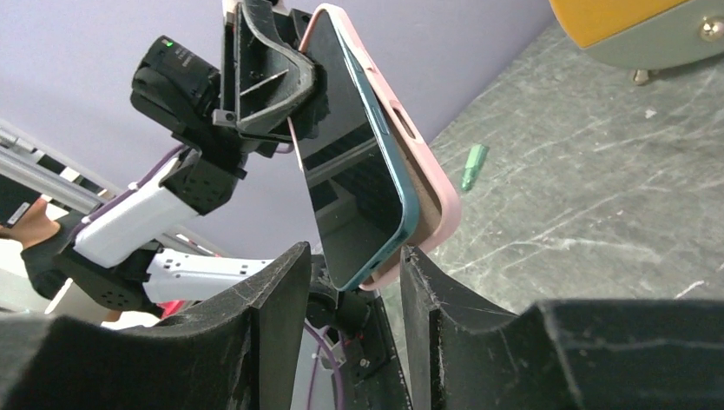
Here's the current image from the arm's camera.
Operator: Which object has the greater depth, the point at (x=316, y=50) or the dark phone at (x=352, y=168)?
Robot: Of the point at (x=316, y=50) and the dark phone at (x=352, y=168), the one farther from the camera is the point at (x=316, y=50).
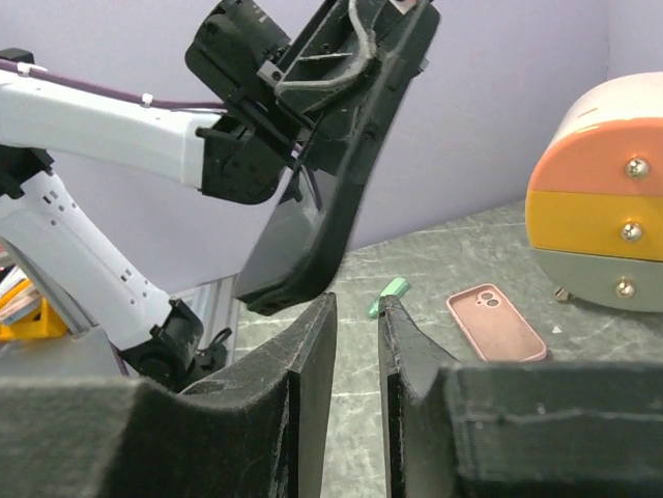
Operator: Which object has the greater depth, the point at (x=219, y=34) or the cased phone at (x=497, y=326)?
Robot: Of the point at (x=219, y=34) and the cased phone at (x=497, y=326), the one farther from the camera is the cased phone at (x=497, y=326).
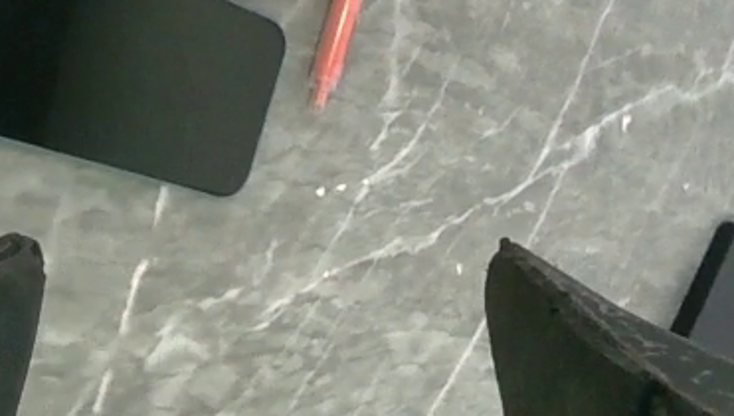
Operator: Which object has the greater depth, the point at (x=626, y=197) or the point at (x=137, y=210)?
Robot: Of the point at (x=626, y=197) and the point at (x=137, y=210), the one farther from the camera is the point at (x=626, y=197).
